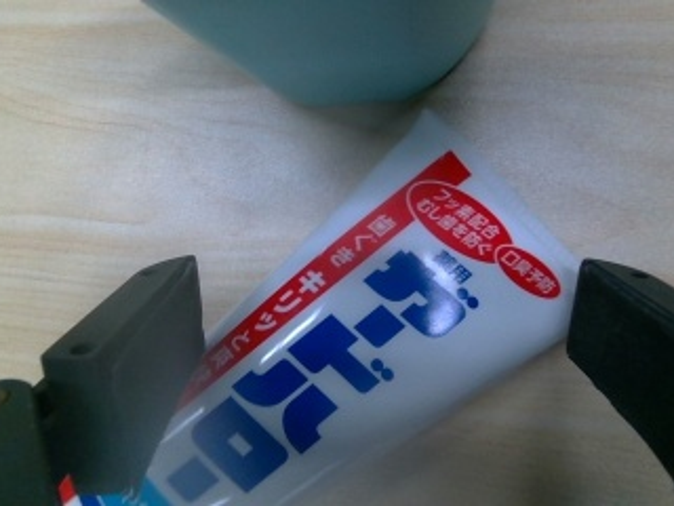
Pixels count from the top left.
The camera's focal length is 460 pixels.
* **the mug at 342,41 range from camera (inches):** 3.0
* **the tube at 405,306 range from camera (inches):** 3.8
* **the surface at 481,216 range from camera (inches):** 3.9
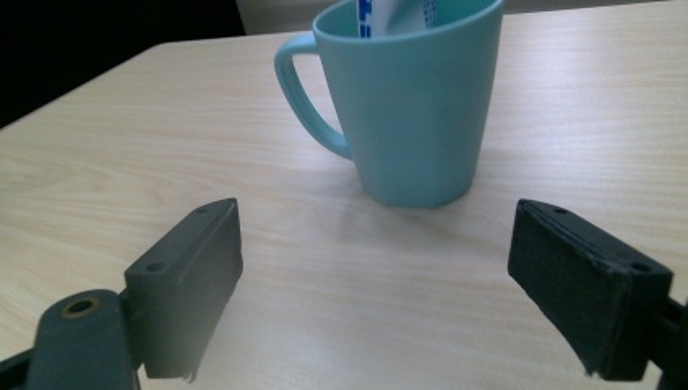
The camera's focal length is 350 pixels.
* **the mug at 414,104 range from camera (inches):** 6.0
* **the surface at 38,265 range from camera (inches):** 9.2
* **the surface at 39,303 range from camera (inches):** 8.1
